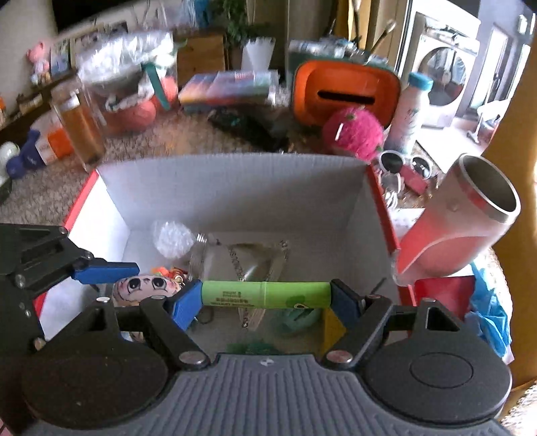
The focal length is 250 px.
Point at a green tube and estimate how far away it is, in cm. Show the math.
Location: (265, 293)
Edge pixels: (266, 281), (266, 309)
Span in the image = 309 - 281 = 28 px
Physical span: about 1.6 cm
Distance = focal length * physical span / span in the image = 250 * 1.6 / 28 = 14.3 cm
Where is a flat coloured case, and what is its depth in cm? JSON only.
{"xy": [228, 87], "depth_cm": 47.5}
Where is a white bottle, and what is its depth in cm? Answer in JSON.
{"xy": [408, 114], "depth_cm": 33.8}
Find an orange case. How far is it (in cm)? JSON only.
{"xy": [346, 94], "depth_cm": 37.2}
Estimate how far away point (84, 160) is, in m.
0.381
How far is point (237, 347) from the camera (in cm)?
22.1
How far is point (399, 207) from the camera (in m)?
0.330
